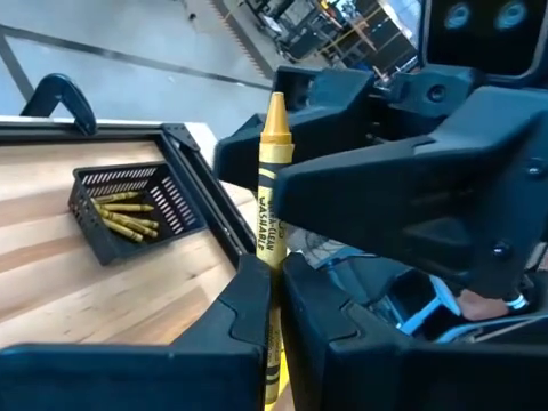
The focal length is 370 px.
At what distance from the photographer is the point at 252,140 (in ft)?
0.373

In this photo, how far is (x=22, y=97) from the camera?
1540mm

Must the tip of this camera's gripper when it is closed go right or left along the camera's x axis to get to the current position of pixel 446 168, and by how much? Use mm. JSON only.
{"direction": "right", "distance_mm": 47}

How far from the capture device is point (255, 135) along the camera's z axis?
0.377ft

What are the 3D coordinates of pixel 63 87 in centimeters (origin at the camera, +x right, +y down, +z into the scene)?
(-27.2, -15.3, 45.3)

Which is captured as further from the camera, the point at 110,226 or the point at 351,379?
the point at 110,226

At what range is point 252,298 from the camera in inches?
2.94

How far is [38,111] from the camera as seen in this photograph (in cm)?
47.7

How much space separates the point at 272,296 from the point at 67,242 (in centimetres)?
36.7

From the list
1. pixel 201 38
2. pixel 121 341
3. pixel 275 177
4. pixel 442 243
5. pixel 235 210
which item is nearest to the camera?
pixel 275 177

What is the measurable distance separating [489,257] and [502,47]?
82 mm

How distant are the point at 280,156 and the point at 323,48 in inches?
241.07

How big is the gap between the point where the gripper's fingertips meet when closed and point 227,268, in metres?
0.464

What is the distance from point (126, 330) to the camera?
37.6cm

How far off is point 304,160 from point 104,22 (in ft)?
9.522

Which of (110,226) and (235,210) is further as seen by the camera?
(235,210)

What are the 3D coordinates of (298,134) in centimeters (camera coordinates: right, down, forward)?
(0.8, -2.5, 13.1)

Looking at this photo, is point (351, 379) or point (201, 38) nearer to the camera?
point (351, 379)

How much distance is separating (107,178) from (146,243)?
0.095m

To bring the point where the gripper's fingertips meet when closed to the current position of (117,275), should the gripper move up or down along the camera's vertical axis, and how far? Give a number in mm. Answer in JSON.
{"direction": "down", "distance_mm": 60}

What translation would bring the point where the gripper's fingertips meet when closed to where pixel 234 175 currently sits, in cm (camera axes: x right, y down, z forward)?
(-1.2, -2.9, 0.5)

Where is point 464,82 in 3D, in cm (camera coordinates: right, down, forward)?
(7.1, -4.6, 14.5)

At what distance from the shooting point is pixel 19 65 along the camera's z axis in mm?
1636

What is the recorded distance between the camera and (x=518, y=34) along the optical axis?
14.1 centimetres

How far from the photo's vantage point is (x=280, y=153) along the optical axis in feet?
0.310

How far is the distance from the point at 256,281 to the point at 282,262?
15 millimetres

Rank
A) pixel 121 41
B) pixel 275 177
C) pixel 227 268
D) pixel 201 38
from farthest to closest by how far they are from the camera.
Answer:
pixel 201 38 → pixel 121 41 → pixel 227 268 → pixel 275 177
